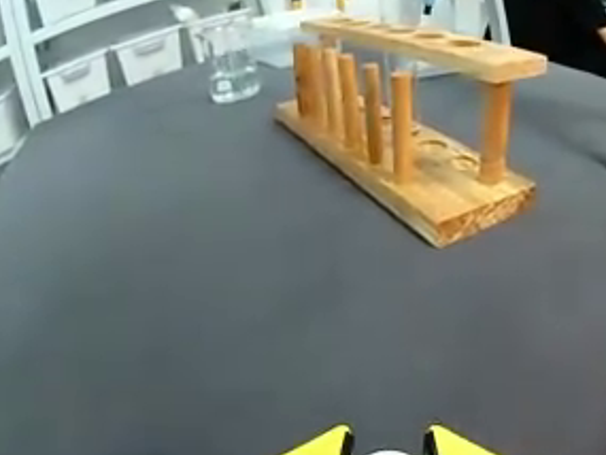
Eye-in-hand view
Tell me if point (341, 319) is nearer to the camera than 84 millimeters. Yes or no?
No.
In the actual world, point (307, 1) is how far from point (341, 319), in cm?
250.0
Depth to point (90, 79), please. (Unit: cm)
167.2
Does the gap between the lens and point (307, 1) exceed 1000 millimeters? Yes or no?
Yes.
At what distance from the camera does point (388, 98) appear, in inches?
15.9
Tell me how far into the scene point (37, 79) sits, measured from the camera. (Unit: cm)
157.1
